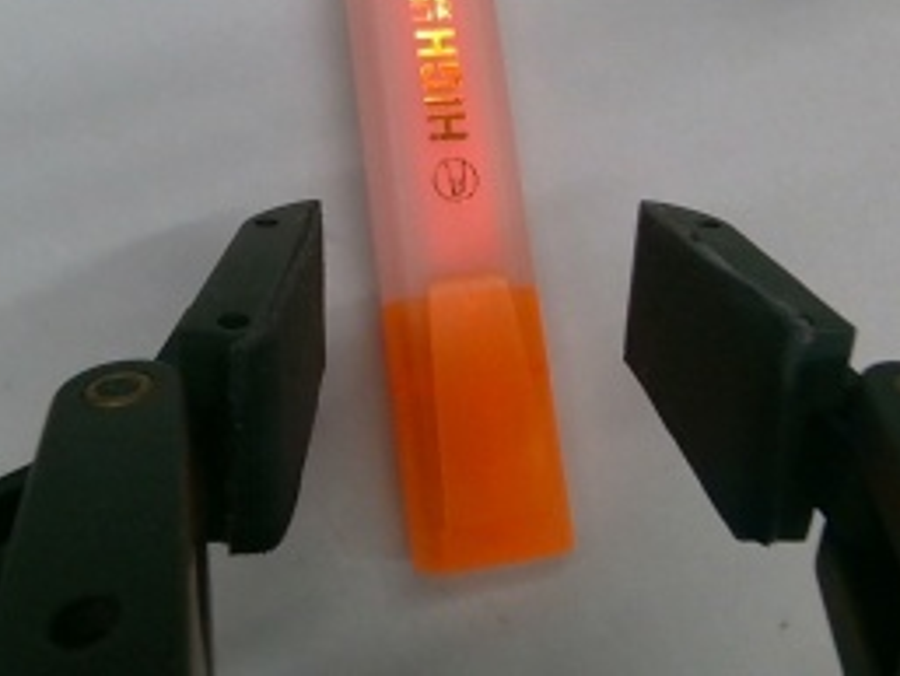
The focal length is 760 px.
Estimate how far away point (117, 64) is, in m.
0.13
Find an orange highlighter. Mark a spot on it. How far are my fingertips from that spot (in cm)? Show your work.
Where the fingertips would meet: at (494, 269), depth ≈ 11.2 cm
Orange highlighter: at (460, 299), depth ≈ 11.7 cm
Forward = object depth − fingertip depth = 11.7 − 11.2 = 0.5 cm
Right of the fingertips ≈ -0.5 cm
Down from the fingertips ≈ 0.5 cm
Straight-line distance = √(forward² + right² + down²) = √(0.5² + (-0.5)² + 0.5²) = 0.9 cm
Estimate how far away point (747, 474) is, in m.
0.08
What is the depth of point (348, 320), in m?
0.12
